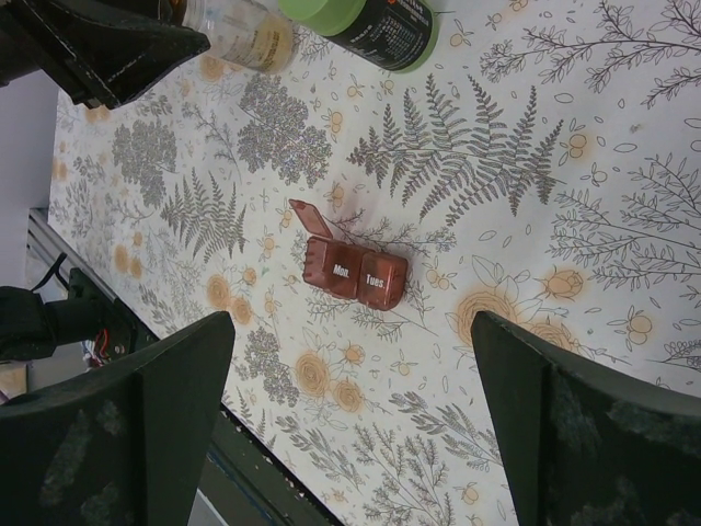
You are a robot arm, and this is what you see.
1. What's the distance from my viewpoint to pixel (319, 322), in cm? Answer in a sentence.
The distance between the lens and pixel (319, 322) is 37.9 cm.
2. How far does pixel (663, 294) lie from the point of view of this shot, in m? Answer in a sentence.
Seen from the camera, pixel (663, 294) lies at a depth of 0.229 m.
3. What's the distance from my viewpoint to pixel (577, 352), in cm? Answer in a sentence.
Along the camera's viewing axis, pixel (577, 352) is 25.7 cm out.
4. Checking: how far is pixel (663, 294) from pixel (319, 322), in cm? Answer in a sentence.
Measured in 3D, the distance from pixel (663, 294) to pixel (319, 322) is 25.0 cm.
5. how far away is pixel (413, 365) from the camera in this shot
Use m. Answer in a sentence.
Pixel (413, 365) sits 0.326 m from the camera.
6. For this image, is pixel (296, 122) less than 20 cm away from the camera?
no
